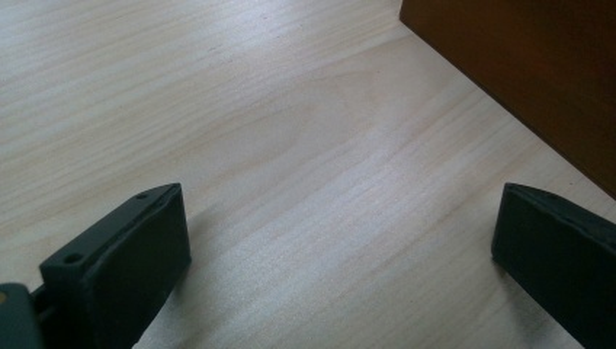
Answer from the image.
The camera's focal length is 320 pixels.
Need depth of the surface at 42,105 from the camera. In centimeters, please. Answer in JSON.
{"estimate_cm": 12.6}
Need depth of the surface at 532,106 from the camera. In centimeters, please. Answer in JSON.
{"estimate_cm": 12.0}
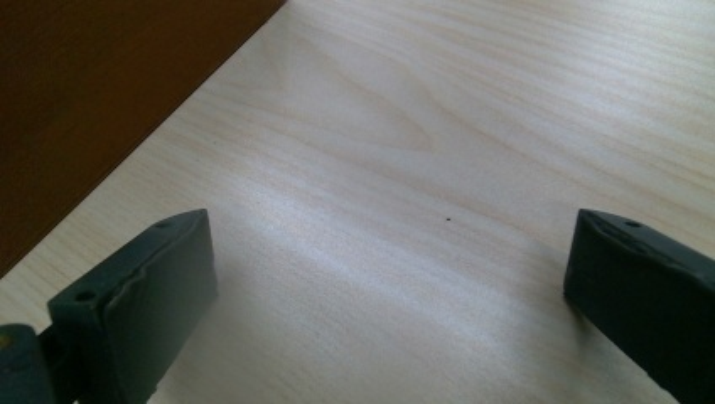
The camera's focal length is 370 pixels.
Need depth of the surface at 336,76 from the camera. In centimeters, please. Answer in JSON.
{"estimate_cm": 13.2}
Need depth of the surface at 407,162 from the camera. In centimeters, please. Answer in JSON.
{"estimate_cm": 11.5}
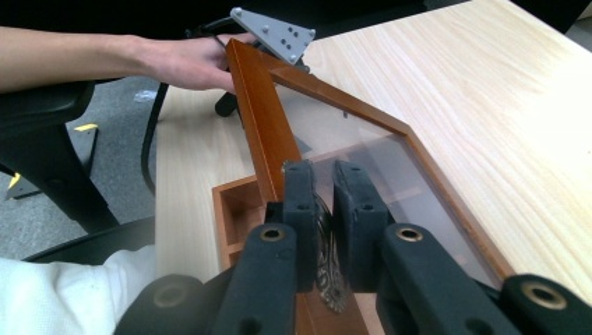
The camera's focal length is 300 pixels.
Need depth of the surface at 499,43 from the camera. In centimeters, please. Answer in JSON.
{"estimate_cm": 44.4}
Need depth of the surface at 56,299 from the camera. In centimeters, please. Answer in JSON.
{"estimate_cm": 33.7}
